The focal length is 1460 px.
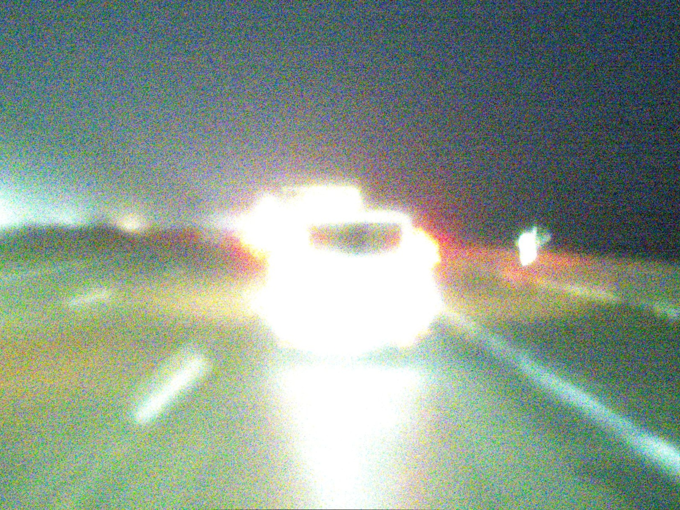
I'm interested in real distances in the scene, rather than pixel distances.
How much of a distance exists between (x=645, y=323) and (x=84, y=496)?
1828 cm

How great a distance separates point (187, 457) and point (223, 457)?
0.27 metres

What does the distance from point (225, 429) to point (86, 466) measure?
1.86 m

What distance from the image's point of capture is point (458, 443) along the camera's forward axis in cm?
1086

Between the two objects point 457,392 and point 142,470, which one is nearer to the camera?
point 142,470

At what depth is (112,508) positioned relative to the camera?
26.8 feet

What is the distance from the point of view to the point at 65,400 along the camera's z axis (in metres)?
13.0

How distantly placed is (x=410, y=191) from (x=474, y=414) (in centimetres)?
381

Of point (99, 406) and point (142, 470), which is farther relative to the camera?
point (99, 406)

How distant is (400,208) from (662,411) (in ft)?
14.1

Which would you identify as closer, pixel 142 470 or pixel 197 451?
pixel 142 470

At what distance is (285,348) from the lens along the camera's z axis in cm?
1589

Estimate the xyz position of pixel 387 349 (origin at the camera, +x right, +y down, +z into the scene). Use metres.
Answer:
(0.52, 1.02, 15.89)

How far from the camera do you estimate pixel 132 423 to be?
37.5ft

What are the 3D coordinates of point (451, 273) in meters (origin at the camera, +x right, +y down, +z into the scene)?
(1.22, 0.20, 15.99)

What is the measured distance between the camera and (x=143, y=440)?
10746 millimetres

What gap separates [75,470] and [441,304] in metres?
7.18

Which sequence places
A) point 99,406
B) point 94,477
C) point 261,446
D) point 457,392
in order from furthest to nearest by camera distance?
point 457,392
point 99,406
point 261,446
point 94,477

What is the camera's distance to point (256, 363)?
15881 millimetres

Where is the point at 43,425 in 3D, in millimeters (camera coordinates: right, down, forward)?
(-2302, 1319, 11294)

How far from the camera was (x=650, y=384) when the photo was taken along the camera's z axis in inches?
599

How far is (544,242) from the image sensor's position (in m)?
40.9

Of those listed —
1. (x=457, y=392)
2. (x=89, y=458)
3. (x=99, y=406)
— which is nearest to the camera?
(x=89, y=458)
